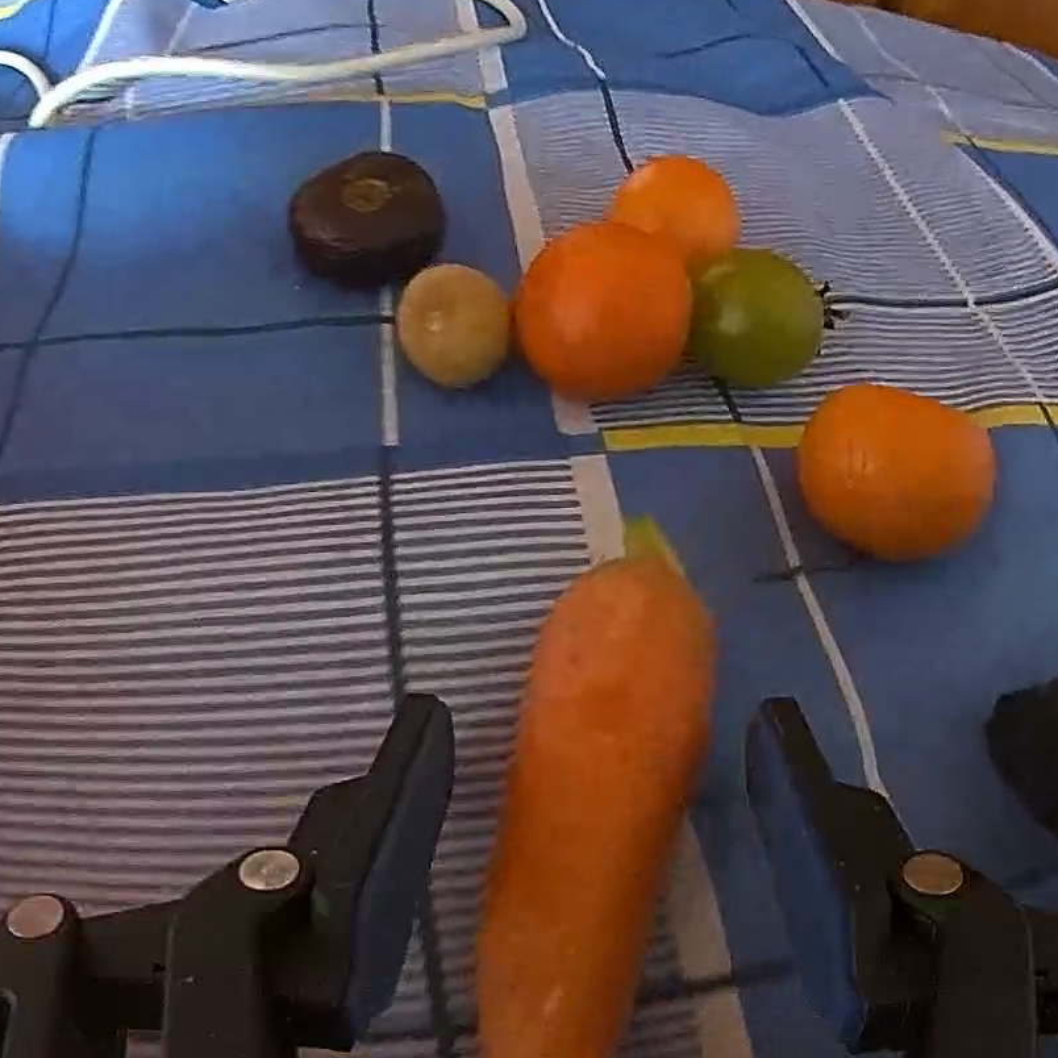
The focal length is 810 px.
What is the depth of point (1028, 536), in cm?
16.9
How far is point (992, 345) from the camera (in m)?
0.209
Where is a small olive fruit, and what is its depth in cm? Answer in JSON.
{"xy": [453, 324], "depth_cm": 16.4}
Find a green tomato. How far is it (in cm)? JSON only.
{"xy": [755, 317], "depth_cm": 17.0}
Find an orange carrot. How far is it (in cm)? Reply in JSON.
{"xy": [591, 837], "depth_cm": 10.0}
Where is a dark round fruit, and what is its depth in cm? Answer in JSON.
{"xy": [367, 219], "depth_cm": 18.0}
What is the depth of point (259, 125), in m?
0.217
